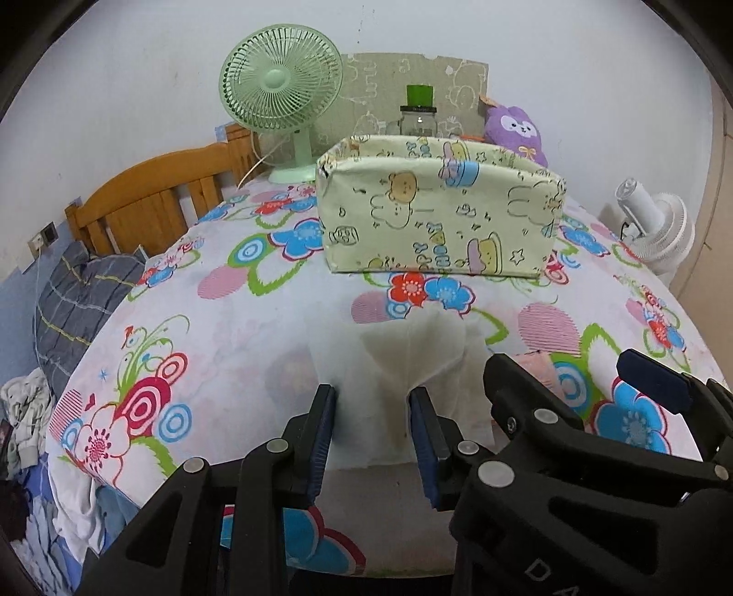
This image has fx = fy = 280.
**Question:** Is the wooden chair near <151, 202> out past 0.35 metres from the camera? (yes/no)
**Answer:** yes

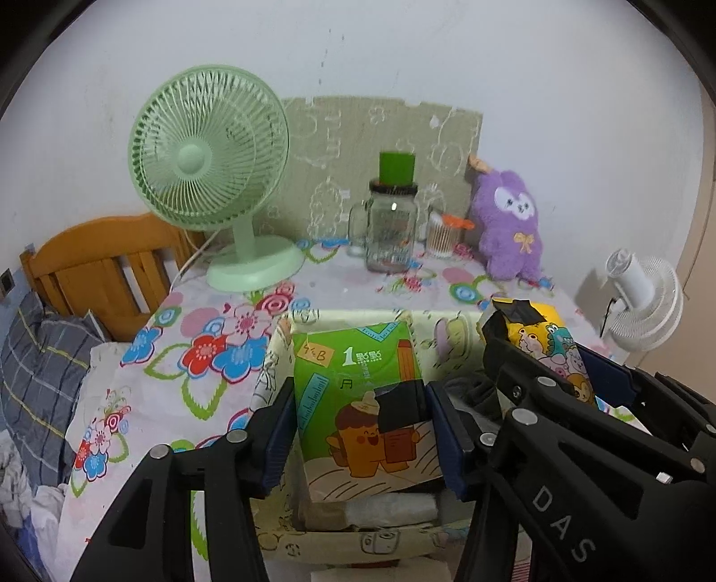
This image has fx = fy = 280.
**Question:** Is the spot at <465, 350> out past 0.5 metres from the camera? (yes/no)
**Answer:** no

